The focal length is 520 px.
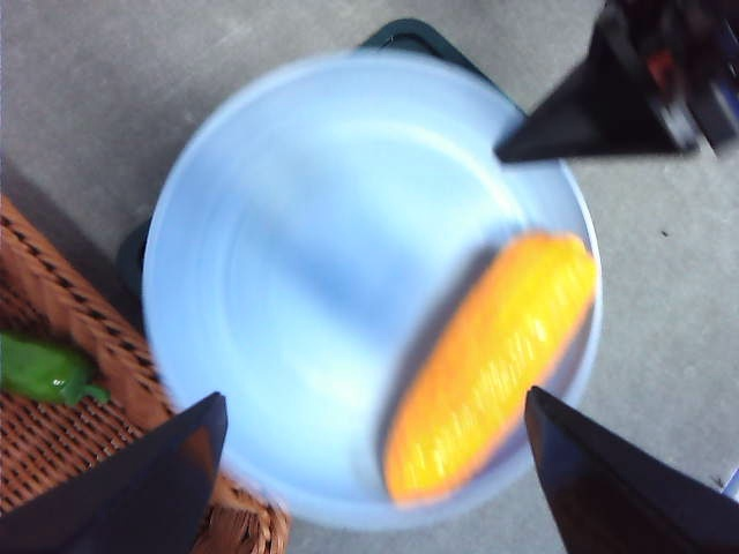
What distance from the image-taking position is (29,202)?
1.070 feet

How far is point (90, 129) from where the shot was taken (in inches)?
13.44

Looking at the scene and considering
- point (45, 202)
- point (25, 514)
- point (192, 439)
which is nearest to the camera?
point (25, 514)

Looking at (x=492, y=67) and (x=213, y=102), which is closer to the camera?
(x=213, y=102)

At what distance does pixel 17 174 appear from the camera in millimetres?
330

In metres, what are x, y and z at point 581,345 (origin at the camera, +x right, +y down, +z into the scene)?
(0.103, 0.035, 0.267)

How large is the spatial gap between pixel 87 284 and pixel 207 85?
0.17 metres

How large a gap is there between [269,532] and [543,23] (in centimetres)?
38.7

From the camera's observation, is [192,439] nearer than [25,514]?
No

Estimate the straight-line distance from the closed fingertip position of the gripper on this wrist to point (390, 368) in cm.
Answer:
13.6

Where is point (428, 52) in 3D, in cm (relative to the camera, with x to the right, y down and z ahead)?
(3.6, -16.1, 37.5)

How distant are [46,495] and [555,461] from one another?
8.9 centimetres

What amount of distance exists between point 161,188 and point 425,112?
7.22 inches

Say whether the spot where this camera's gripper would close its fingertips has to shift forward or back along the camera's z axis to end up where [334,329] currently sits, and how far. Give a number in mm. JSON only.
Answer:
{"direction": "forward", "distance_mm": 126}

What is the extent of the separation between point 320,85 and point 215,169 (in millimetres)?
59

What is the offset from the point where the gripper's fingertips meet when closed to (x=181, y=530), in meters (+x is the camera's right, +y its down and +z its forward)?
(-0.039, 0.019, -0.022)

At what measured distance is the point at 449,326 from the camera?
0.840 feet

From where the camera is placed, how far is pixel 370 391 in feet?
0.84

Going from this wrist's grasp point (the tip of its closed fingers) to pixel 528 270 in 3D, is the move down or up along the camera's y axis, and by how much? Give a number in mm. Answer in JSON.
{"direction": "up", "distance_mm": 33}

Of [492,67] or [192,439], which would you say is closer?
[192,439]

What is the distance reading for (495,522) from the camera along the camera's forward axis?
1.017 ft

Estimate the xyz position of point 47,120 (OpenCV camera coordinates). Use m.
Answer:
(-0.213, -0.101, 0.340)

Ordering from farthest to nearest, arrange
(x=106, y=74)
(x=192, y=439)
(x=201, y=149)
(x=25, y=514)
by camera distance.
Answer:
1. (x=106, y=74)
2. (x=201, y=149)
3. (x=192, y=439)
4. (x=25, y=514)

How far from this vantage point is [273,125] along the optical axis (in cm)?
23.3

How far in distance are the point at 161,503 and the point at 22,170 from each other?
320 mm

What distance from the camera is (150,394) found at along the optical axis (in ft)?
0.82

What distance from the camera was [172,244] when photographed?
0.23 m
